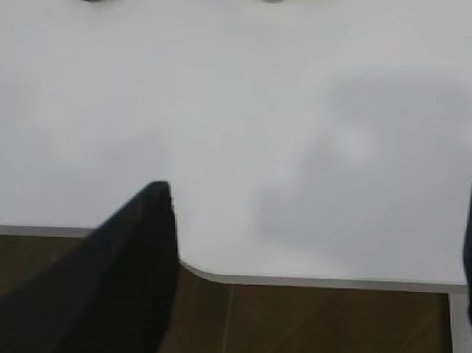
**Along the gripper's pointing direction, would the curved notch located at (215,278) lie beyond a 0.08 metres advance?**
Yes

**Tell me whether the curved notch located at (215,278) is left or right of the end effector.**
Left

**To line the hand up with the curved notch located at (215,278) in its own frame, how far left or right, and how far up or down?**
0.058 metres to the left; 0.166 metres down

